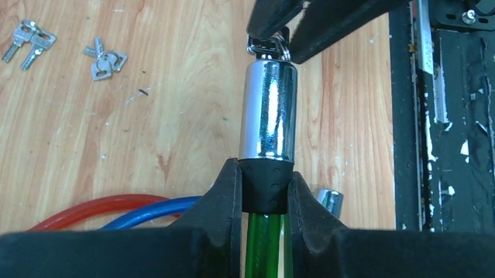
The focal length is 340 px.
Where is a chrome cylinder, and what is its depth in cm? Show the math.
Location: (271, 76)
Edge pixels: (266, 158), (271, 61)
Size in the image = sqrt((271 - 266)^2 + (158 - 61)^2) = 97 px
True size ≈ 3.7 cm
Distance from the camera = focal length * true size / size in the image = 340 * 3.7 / 97 = 13.0 cm
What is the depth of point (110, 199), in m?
0.268
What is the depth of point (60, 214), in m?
0.258
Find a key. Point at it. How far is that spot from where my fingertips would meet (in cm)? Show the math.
Where the fingertips would meet: pixel (269, 175), depth ≈ 14.9 cm
Key: pixel (42, 39), depth ≈ 30.3 cm
Ahead = object depth - fingertip depth = 30.3 - 14.9 = 15.4 cm
Right of the fingertips ≈ -20.9 cm
Down from the fingertips ≈ -10.5 cm
Straight-line distance = sqrt(ahead^2 + right^2 + down^2) = sqrt(15.4^2 + (-20.9)^2 + (-10.5)^2) = 28.0 cm
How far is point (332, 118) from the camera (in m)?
0.309
